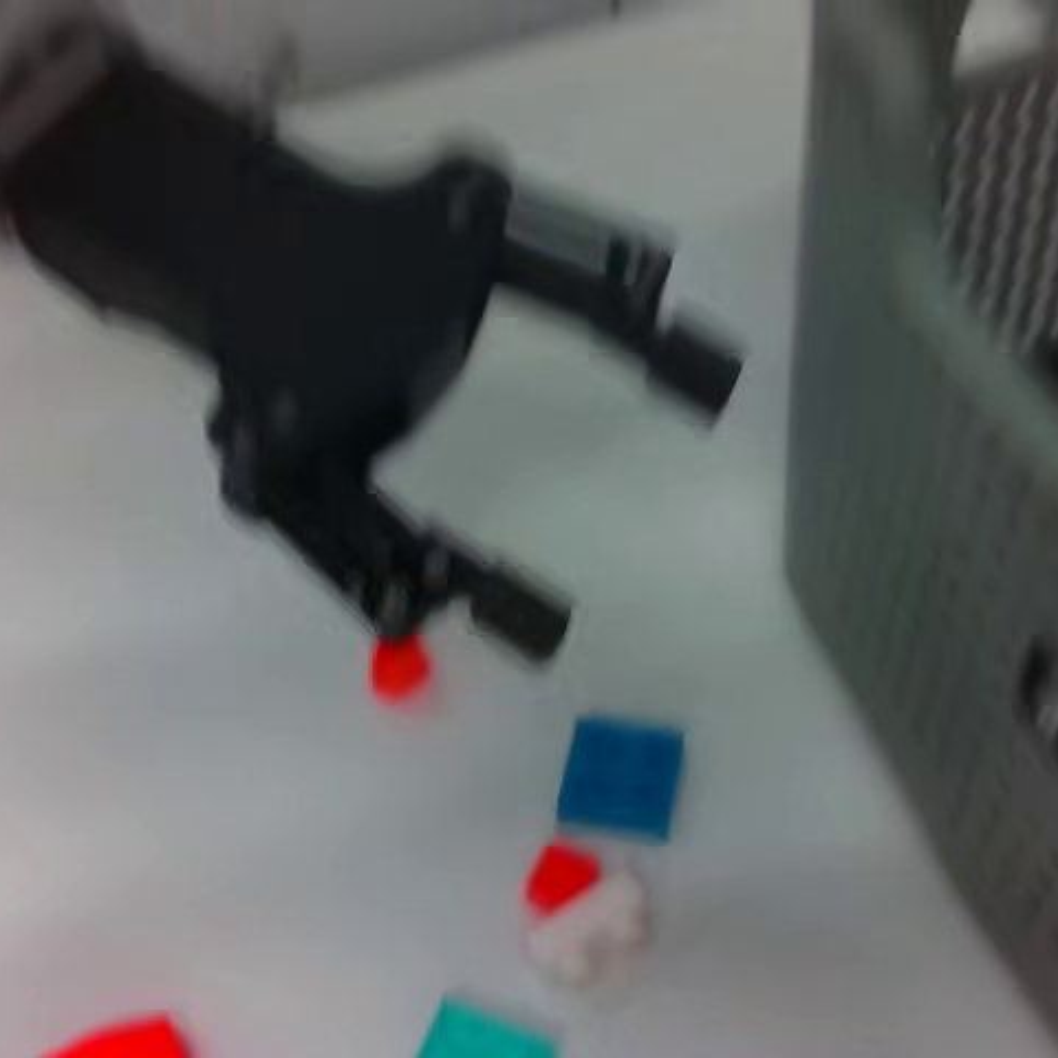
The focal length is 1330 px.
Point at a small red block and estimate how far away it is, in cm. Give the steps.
Position in the image: (565, 871)
Endpoints: (527, 895), (589, 853)
Apparent size = √((589 - 527)² + (895 - 853)²) = 75 px
Real size ≈ 2.1 cm
Depth = focal length × real size / apparent size = 1330 × 2.1 / 75 = 37.2 cm
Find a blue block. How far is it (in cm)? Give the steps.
Position in the image: (622, 765)
Endpoints: (567, 766), (677, 786)
Apparent size = √((677 - 567)² + (786 - 766)²) = 112 px
Real size ≈ 3.1 cm
Depth = focal length × real size / apparent size = 1330 × 3.1 / 112 = 36.8 cm
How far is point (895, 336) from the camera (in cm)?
26.7
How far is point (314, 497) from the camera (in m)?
0.269
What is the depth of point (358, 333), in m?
0.262
